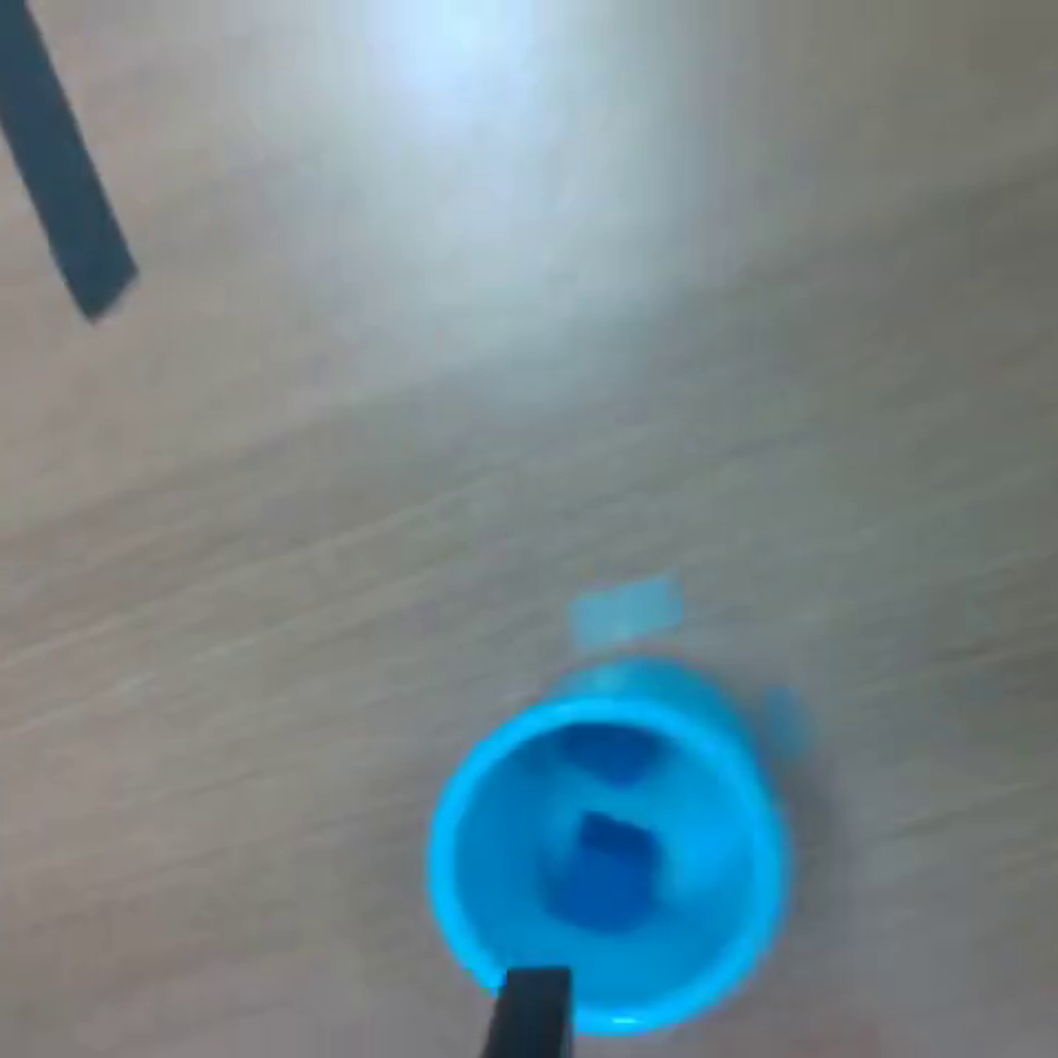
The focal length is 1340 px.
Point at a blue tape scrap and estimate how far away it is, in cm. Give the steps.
Pixel: (631, 611)
Edges: (572, 625), (682, 602)
Span in pixels = √((682 − 572)² + (625 − 602)²) = 112 px
Real span ≈ 3.7 cm
Depth = focal length × real span / span in pixels = 1340 × 3.7 / 112 = 44.3 cm
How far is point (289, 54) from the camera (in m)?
0.401
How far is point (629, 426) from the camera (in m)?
0.418
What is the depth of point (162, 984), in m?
0.477
